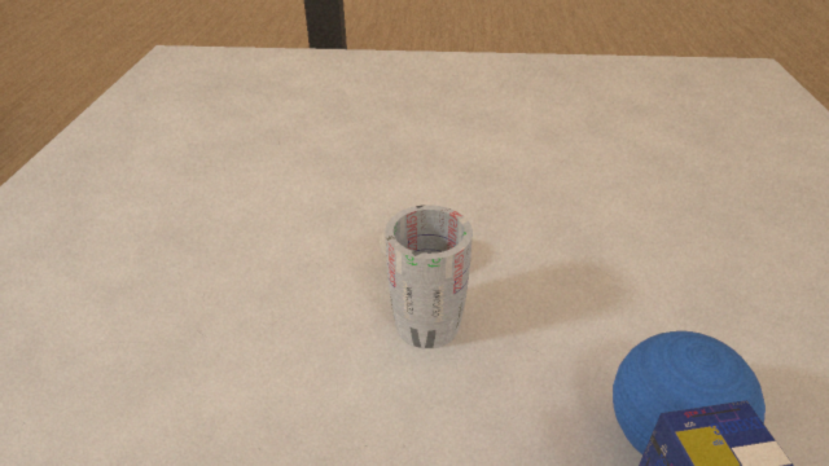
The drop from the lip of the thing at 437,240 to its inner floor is 70 mm.
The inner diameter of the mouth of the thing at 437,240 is 39 mm.
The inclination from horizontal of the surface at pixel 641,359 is 50°.
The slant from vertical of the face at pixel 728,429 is 90°.
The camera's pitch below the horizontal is 38°.
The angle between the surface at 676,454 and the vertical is 1°.
